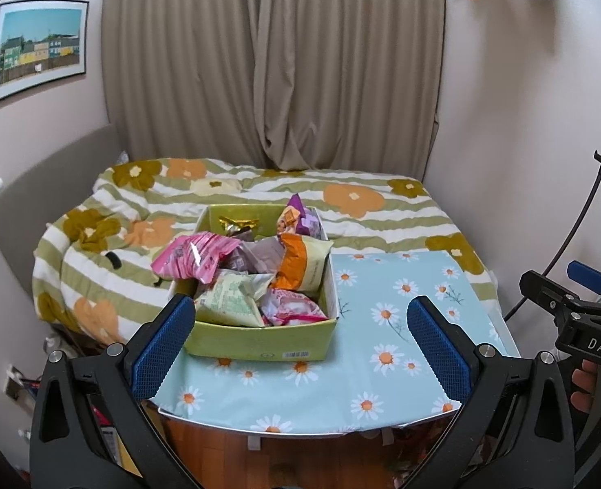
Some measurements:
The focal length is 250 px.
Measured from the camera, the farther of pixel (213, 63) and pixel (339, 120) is pixel (339, 120).
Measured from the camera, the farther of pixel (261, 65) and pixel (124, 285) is pixel (261, 65).
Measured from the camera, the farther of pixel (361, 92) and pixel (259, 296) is pixel (361, 92).
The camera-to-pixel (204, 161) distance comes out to 135.0cm.
